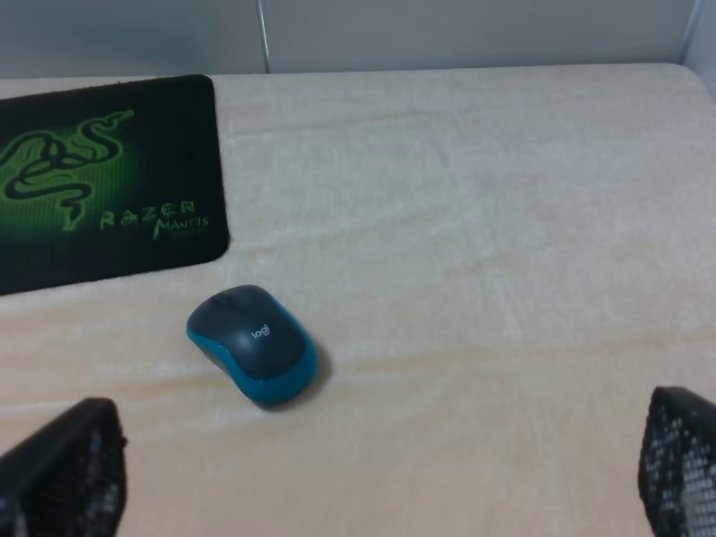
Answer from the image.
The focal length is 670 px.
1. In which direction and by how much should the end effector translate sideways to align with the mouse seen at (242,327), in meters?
Something like 0.071m to the left.
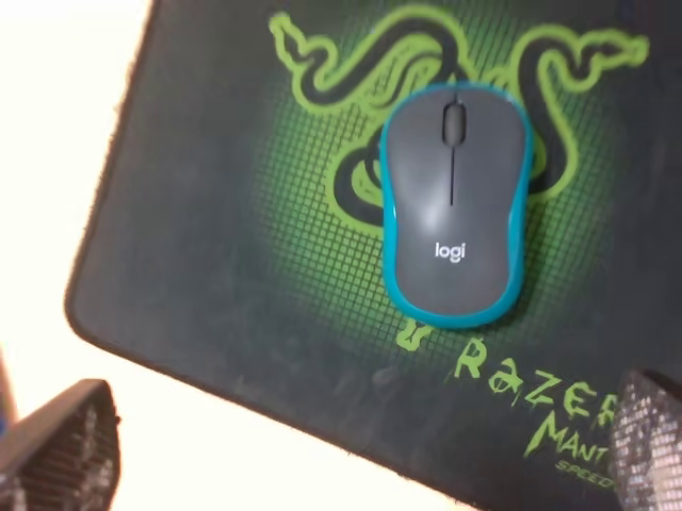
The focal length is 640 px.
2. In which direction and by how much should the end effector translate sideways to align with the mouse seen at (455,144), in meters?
Something like 0.041m to the right.
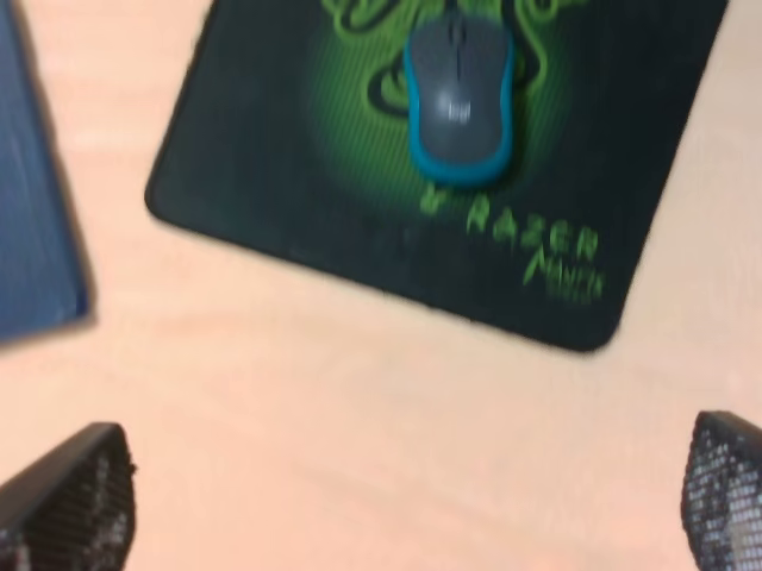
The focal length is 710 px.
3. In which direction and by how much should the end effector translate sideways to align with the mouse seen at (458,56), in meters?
Something like 0.039m to the right.
